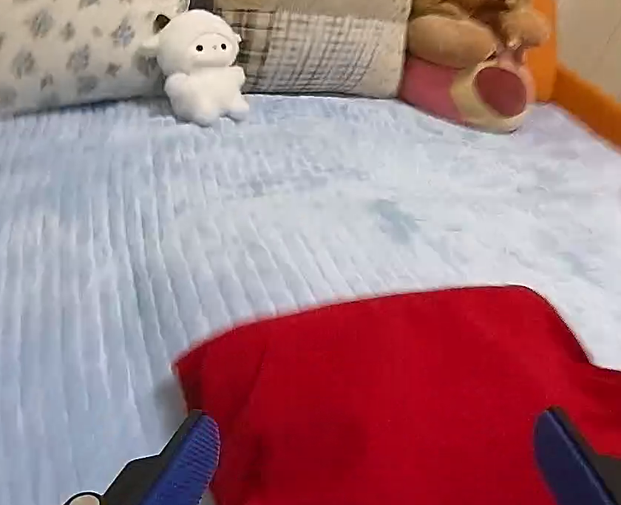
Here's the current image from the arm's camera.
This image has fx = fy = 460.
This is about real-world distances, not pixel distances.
<question>Estimate the distance that separates point 579,216 and point 562,265.</question>
<answer>18.8 cm.</answer>
<question>Do you see a white plush anywhere?</question>
<answer>Yes.</answer>
<question>Depth order question: does the light blue bed seen at 72,265 come after point 69,148 going away from the camera?</question>
<answer>No.</answer>
<question>Give the depth of point 250,299 relative to the camera.</question>
<answer>36.9 cm.</answer>
<question>Where in the image can you see the brown-and-pink plush?</question>
<answer>479,35</answer>
